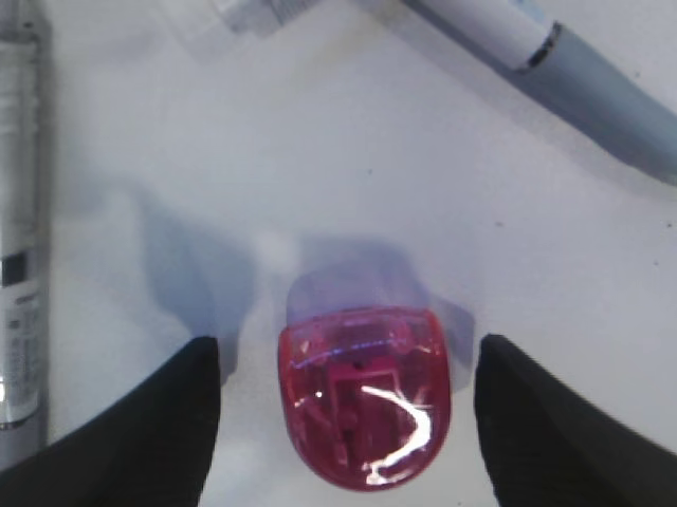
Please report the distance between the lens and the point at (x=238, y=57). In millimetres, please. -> 106 millimetres
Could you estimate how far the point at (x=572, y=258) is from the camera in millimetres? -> 123 millimetres
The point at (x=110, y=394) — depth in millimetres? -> 127 millimetres
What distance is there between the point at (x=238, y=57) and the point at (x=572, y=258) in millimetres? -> 87 millimetres
